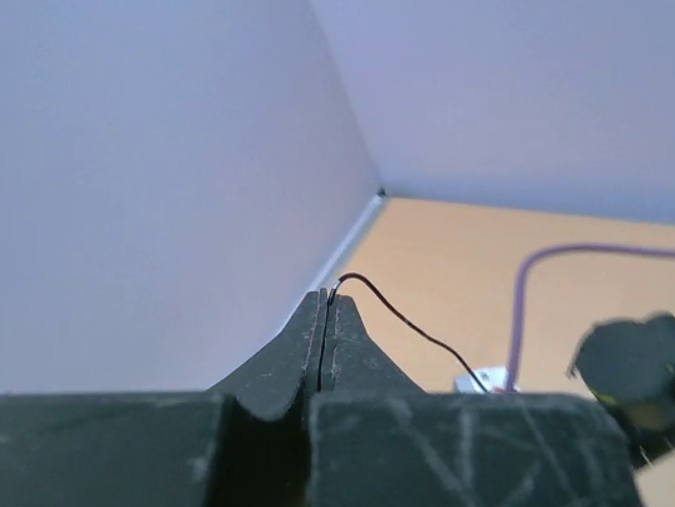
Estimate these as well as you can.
**Check whether the spot at (x=660, y=489) lies at a greater depth than the spot at (x=460, y=199). Yes or no?**
No

**From the camera's viewpoint, is the spot at (x=59, y=91) closer in than the spot at (x=241, y=382)? Yes or no?**
No

**the spot at (x=11, y=67) vs the spot at (x=452, y=290), which is further away**
The spot at (x=452, y=290)

**Compute the depth of the spot at (x=338, y=213) in camera coordinates. Report lengths in meters.**
~0.98 m

